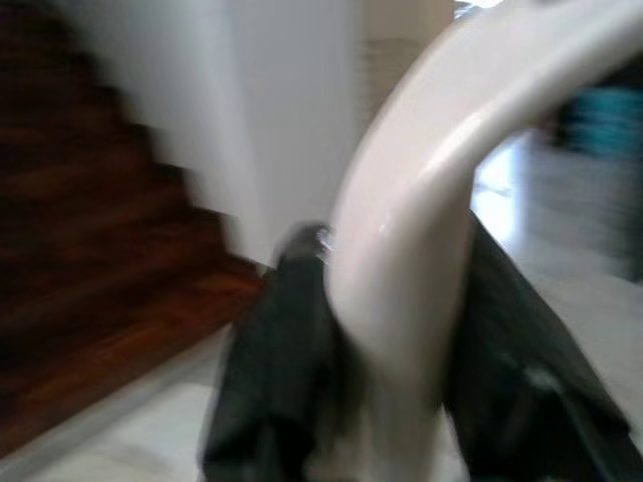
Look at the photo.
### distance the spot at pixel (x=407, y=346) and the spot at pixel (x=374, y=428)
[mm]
20 mm

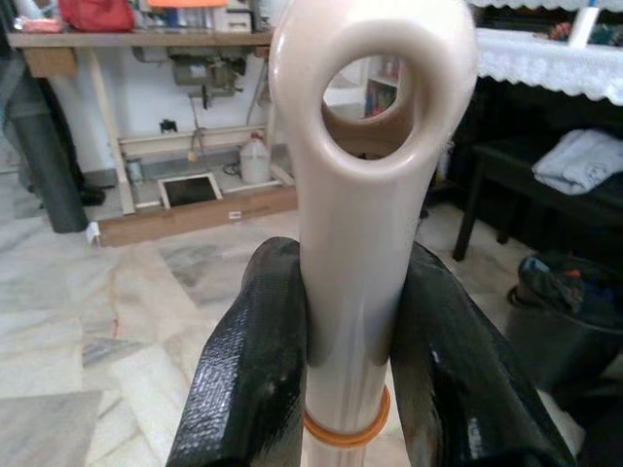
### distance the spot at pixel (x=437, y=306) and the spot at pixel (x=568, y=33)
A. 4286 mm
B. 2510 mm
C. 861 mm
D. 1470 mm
D

